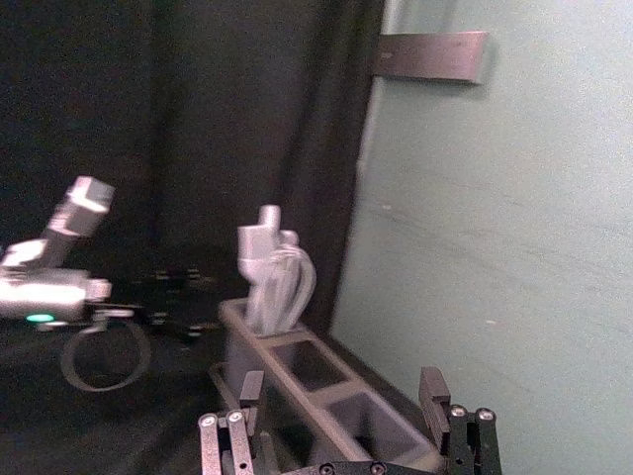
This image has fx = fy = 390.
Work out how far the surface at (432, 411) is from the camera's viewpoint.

13.8cm

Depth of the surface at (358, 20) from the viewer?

87.1cm

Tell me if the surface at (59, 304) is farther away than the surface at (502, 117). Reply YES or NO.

NO

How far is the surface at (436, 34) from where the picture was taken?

78.4cm

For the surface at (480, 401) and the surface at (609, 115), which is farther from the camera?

the surface at (480, 401)

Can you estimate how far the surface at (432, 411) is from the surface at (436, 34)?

82.7cm

